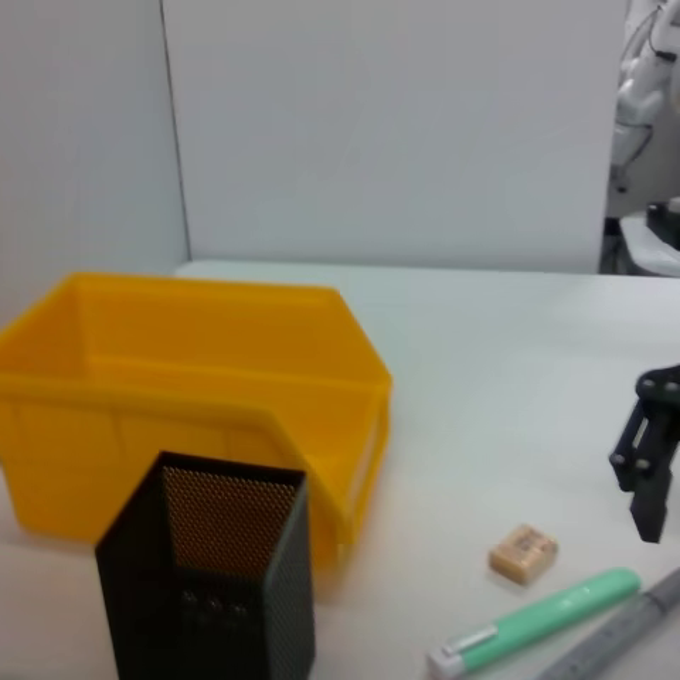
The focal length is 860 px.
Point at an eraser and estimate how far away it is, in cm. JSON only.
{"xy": [523, 554], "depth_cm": 45.8}
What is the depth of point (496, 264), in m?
0.82
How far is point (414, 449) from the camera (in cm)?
57.0
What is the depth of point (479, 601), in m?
0.45
